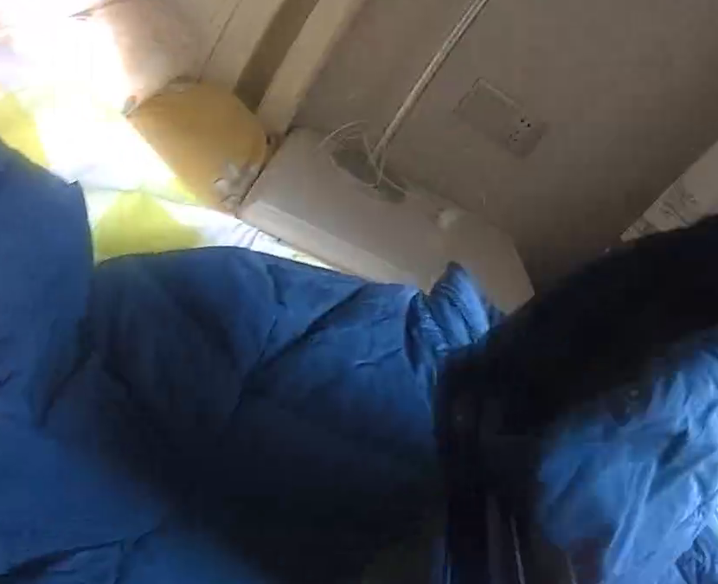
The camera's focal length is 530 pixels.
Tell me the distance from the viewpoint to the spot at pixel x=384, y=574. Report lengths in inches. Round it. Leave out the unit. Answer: 3
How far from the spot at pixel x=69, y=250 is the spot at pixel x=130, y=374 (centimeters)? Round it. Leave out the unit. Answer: 6
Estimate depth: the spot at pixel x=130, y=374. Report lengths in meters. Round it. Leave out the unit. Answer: 0.20
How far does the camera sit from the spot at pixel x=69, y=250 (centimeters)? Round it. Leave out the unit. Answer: 19
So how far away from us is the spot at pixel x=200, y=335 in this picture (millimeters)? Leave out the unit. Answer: 228
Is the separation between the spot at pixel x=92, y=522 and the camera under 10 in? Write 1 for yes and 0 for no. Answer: 1
